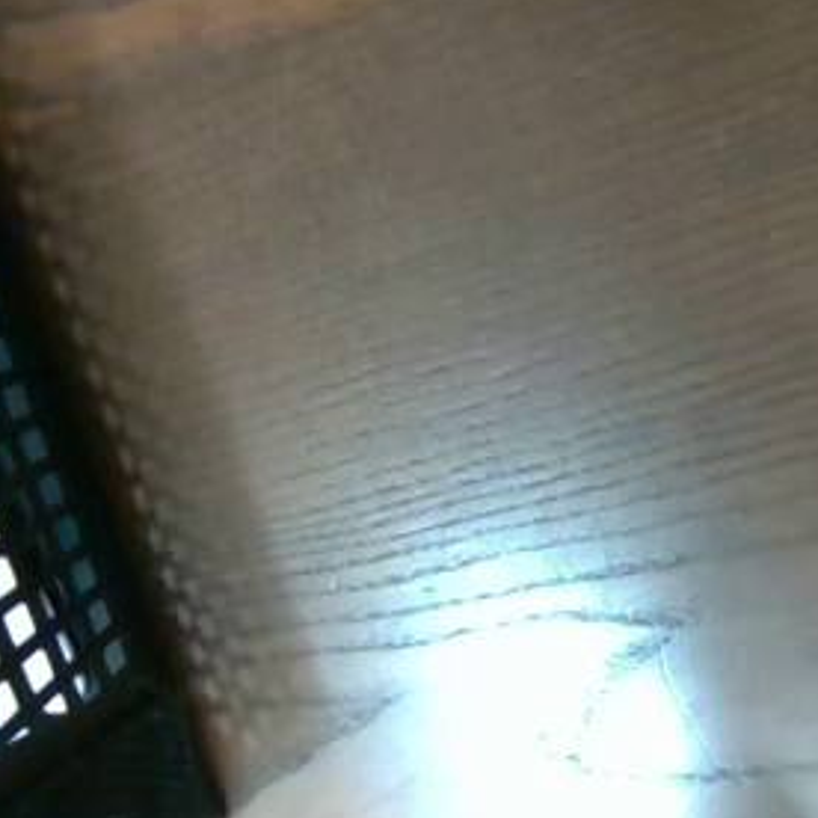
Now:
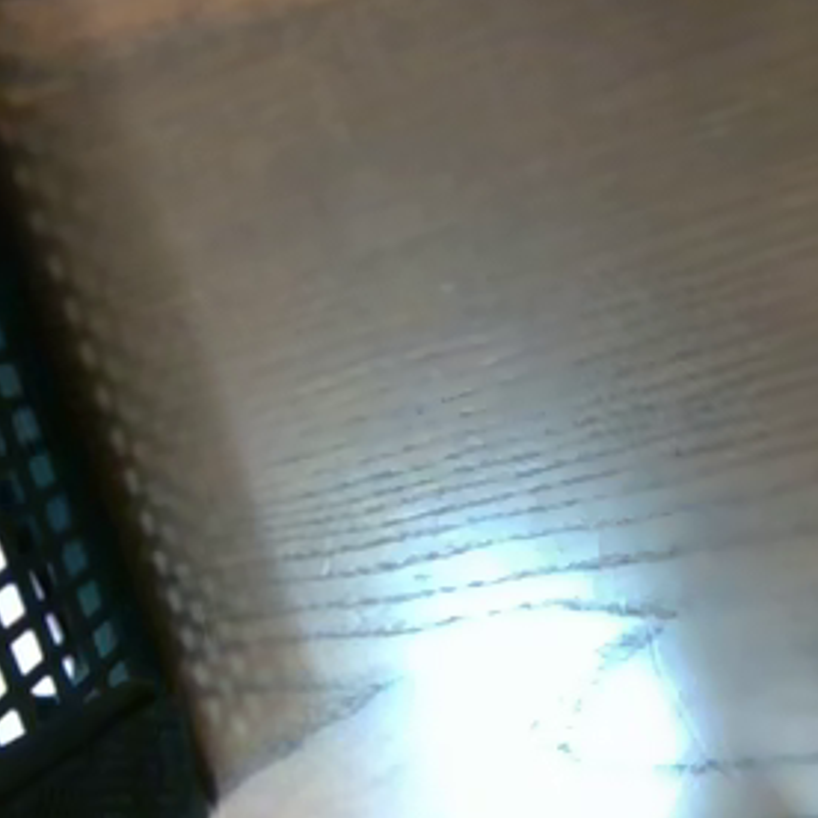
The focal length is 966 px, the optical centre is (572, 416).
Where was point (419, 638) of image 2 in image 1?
[427, 651]
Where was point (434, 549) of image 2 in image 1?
[441, 562]
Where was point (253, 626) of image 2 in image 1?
[261, 641]
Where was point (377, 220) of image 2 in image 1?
[380, 236]
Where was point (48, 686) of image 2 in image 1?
[60, 703]
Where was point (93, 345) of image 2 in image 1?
[100, 365]
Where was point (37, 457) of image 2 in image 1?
[46, 477]
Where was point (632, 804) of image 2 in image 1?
[642, 814]
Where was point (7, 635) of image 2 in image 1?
[18, 654]
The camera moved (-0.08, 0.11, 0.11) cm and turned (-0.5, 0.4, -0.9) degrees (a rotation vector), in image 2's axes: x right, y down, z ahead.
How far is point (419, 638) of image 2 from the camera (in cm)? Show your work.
In image 1: (427, 651)
Lens distortion: small
Corrected for the turn = (427, 651) rotated by (0.5, -0.4, 0.9) degrees = (417, 640)
Parallax in x = 417 - 419 = -2 px, too small to triangulate
Depth ≈ 27.7 cm
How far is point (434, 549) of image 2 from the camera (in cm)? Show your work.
In image 1: (441, 562)
Lens distortion: small
Corrected for the turn = (441, 562) rotated by (0.5, -0.4, 0.9) degrees = (432, 551)
Parallax in x = 432 - 434 = -2 px, too small to triangulate
Depth ≈ 27.0 cm
